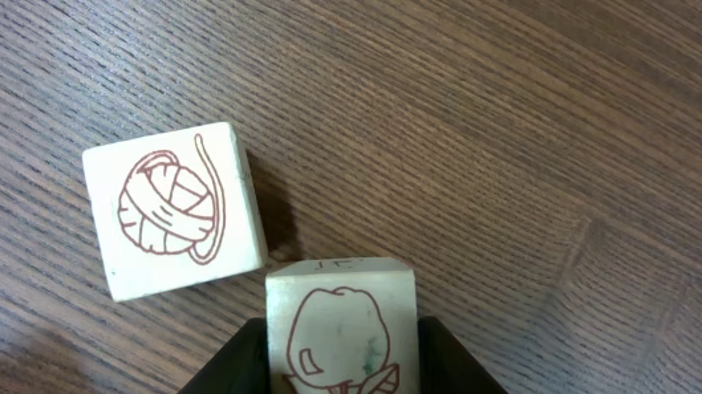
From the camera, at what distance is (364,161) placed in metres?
0.12

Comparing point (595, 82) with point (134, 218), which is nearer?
point (134, 218)

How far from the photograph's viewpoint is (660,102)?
135 millimetres

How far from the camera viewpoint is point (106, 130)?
0.362 ft

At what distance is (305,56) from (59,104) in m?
0.07

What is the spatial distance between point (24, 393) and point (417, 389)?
0.314ft

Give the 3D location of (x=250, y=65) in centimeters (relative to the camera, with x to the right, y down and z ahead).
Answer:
(-2.8, -3.6, 11.7)

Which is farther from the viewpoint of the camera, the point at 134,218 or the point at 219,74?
the point at 219,74

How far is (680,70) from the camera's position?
137 mm

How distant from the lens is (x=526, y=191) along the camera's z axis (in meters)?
0.13

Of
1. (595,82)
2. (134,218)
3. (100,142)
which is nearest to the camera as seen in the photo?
(134,218)

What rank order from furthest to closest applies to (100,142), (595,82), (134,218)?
1. (595,82)
2. (100,142)
3. (134,218)

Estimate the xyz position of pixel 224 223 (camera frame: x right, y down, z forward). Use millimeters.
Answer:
(-25, 5, 85)

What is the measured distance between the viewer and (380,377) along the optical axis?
0.284ft

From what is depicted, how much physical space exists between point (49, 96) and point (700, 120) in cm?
19.1

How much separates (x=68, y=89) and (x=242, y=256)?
0.07 m

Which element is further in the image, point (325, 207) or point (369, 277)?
point (325, 207)

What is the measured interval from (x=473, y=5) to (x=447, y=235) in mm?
68

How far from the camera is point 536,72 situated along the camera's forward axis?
12.9 cm

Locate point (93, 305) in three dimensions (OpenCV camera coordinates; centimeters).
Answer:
(-6.5, 2.8, 10.8)

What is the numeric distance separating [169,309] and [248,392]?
46 mm

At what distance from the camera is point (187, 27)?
11.5 centimetres

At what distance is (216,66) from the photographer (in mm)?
115
